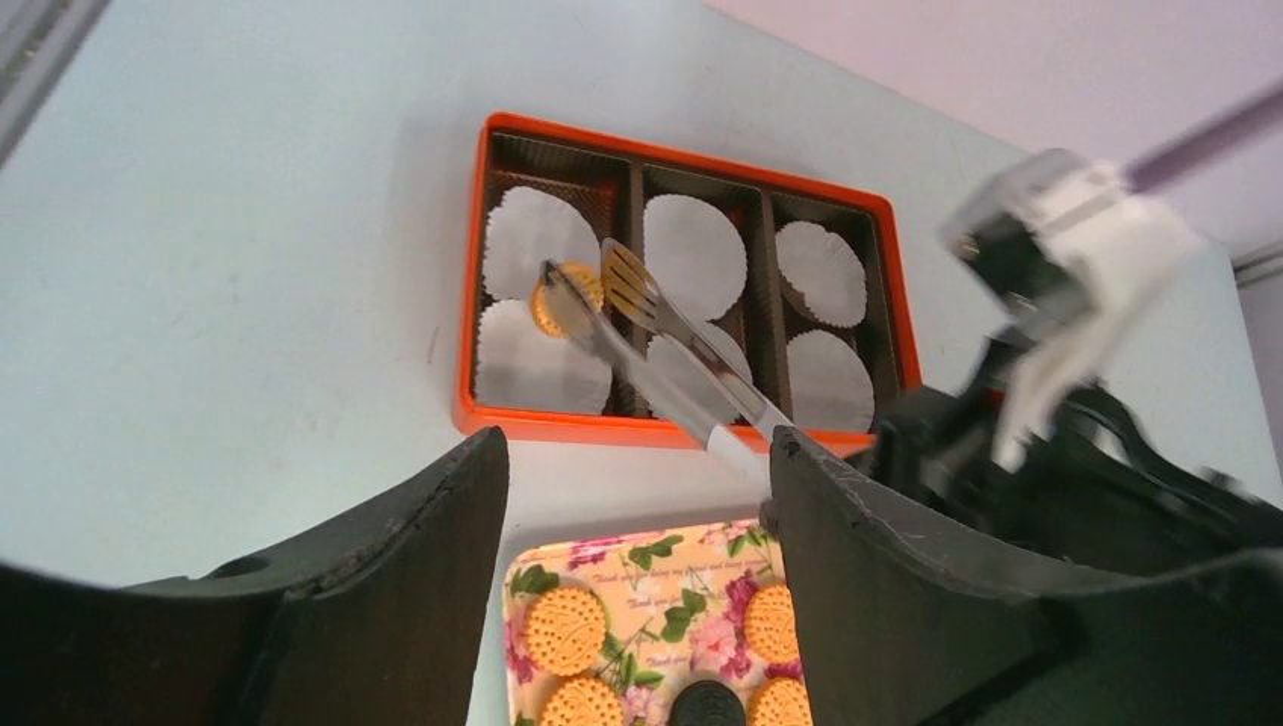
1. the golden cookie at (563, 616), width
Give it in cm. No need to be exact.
5 cm
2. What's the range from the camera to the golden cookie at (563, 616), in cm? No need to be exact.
37 cm
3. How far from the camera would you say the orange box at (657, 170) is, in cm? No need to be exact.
46 cm
